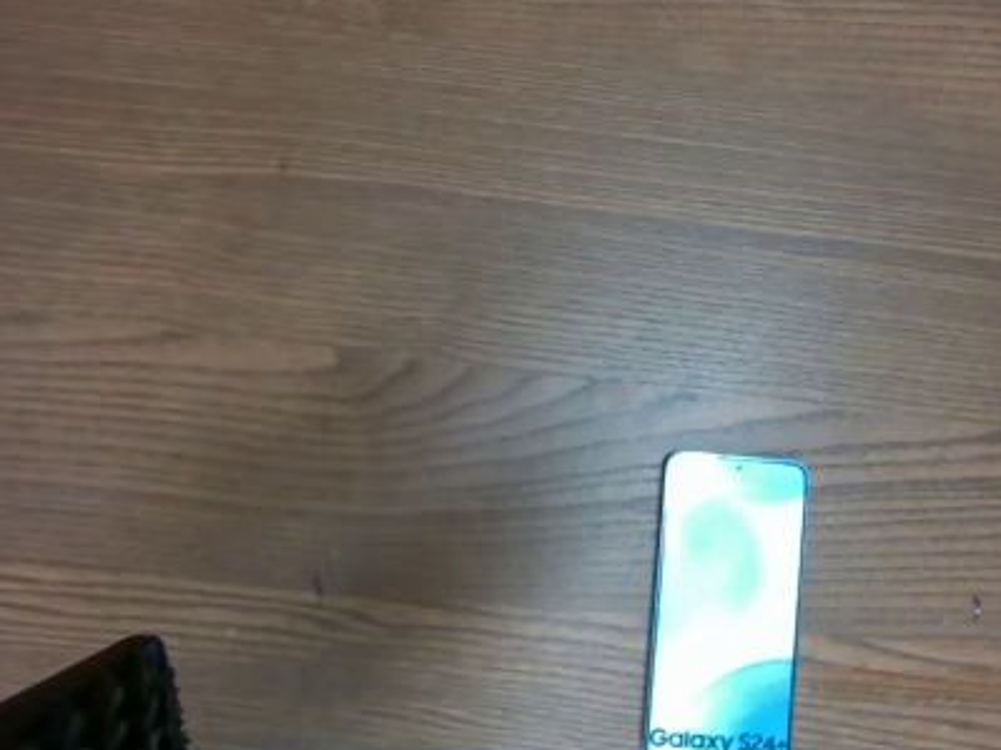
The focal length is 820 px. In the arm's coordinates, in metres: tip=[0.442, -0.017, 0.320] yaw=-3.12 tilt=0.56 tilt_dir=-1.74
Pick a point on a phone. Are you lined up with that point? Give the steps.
Phone: pixel (723, 630)
Going straight down, the gripper lands at: (505, 524)
Error right in the picture ≈ 0.112 m
Error up in the picture ≈ -0.053 m
Picture right, in the arm's axes = (cos(yaw), sin(yaw)) = (cos(-3.12), sin(-3.12)) = (-1.000, -0.022)
Picture up, in the arm's axes = (-sin(yaw), cos(yaw)) = (0.022, -1.000)
Move = error right · picture right + error up · picture up = 0.112 · (-1.000, -0.022) + (-0.053) · (0.022, -1.000) = (-0.113, 0.051) m
Target = tip + move = (0.442, -0.017) + (-0.113, 0.051) = (0.329, 0.034) m
Distance to move = √((-0.113)² + 0.051²) = 0.124 m
Lined up (within 0.02 m)? 0.124 ≥ 0.02, so no
